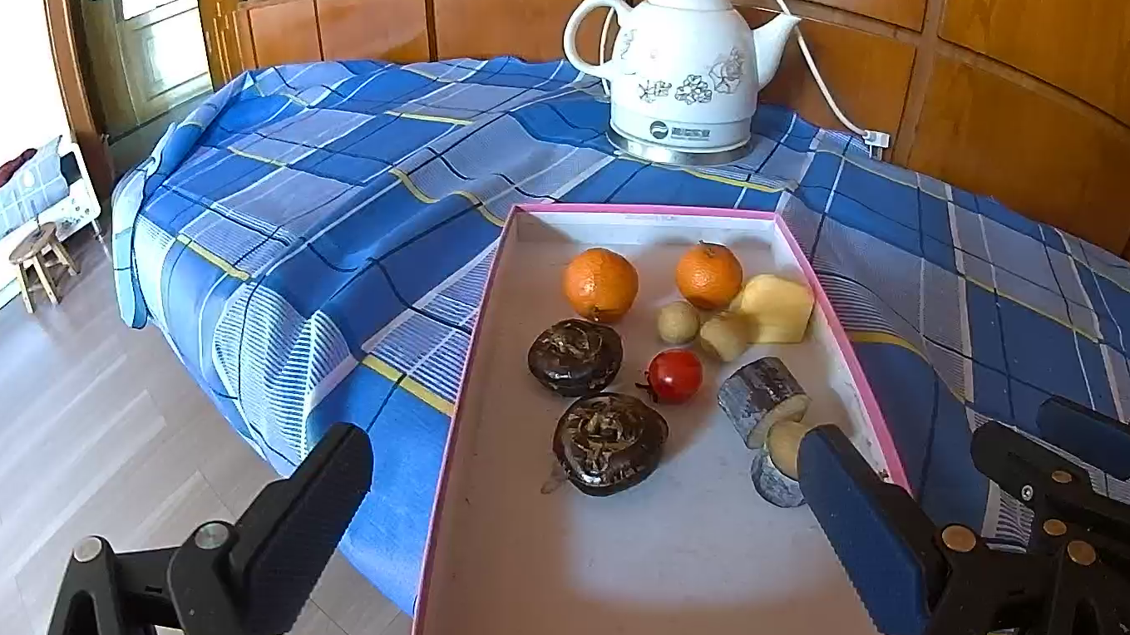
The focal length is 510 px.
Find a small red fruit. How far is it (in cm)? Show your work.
Position in the image: (673, 373)
Edge pixels: (653, 358), (693, 395)
Size in pixels = √((693 - 653)² + (395 - 358)²) = 54 px
Actual size ≈ 2.7 cm
Distance from the camera = focal length × actual size / size in pixels = 510 × 2.7 / 54 = 25.5 cm
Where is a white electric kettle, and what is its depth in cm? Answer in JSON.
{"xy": [687, 70], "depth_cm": 42.7}
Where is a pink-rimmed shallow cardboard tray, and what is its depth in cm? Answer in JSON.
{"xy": [678, 603], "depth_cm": 16.5}
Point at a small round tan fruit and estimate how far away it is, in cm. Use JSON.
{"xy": [678, 321], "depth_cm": 27.0}
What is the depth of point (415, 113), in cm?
60.0
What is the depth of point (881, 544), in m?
0.064
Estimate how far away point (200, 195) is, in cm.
44.8
